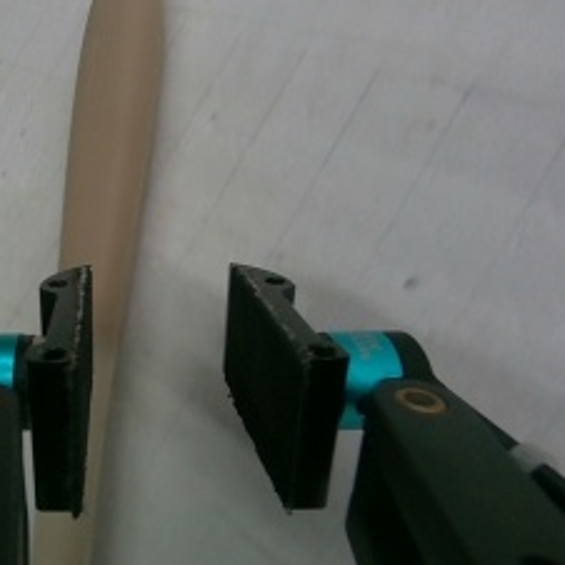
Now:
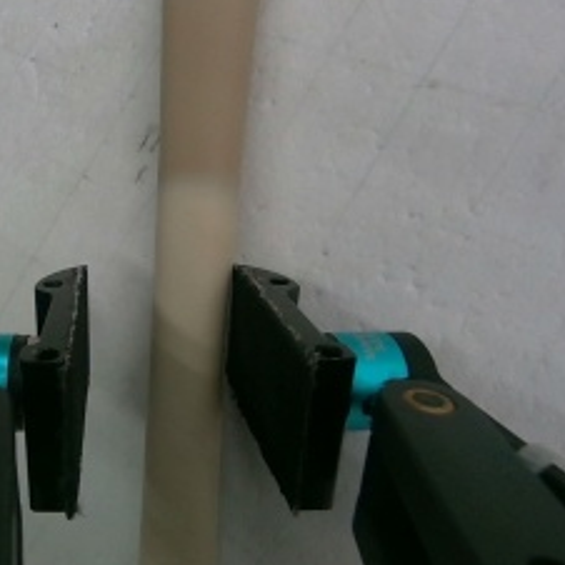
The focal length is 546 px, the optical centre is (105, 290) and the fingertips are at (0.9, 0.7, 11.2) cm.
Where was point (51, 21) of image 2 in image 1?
[0, 169]
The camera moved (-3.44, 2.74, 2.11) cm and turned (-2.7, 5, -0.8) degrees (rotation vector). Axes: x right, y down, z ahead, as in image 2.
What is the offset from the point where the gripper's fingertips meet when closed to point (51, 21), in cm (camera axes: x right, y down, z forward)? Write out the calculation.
Match in image 1: (0, 169)
Lens distortion: small
Corrected for the turn = (0, 169) rotated by (2.7, -5, 0.8) degrees = (-50, 137)
Disparity in y = 137 − 21 = 116 px
Pixels from centre = 137 − 290 = -153 px
Depth = (focal length × move down − pixels from centre × move ahead) ÷ disparity = (546 × 2.74 − (-153) × 2.11) ÷ 116 = (1496.04 − (-322.83)) ÷ 116 = 1818.87 ÷ 116 = 15.7 cm
Right of the camera = (x − centre x) × depth ÷ focal length = (51 − 105) × 15.7 ÷ 546 = -1.6 cm
Down from the camera = (y − centre y) × depth ÷ focal length = (21 − 290) × 15.7 ÷ 546 = -7.7 cm
From the fingertips = (right, down, depth) − fingertips = (-1.6, -7.7, 15.7) − (0.9, 0.7, 11.2) = (-2.5, -8.4, 4.5) cm
Is that point where the fingertips would close? no
